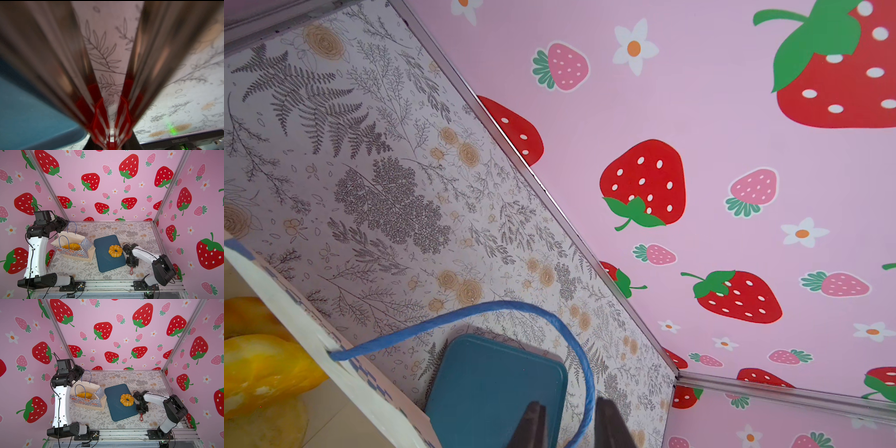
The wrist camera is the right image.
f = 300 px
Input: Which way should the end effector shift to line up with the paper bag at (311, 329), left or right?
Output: left
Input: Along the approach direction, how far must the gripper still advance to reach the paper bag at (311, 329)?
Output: 4.5 cm
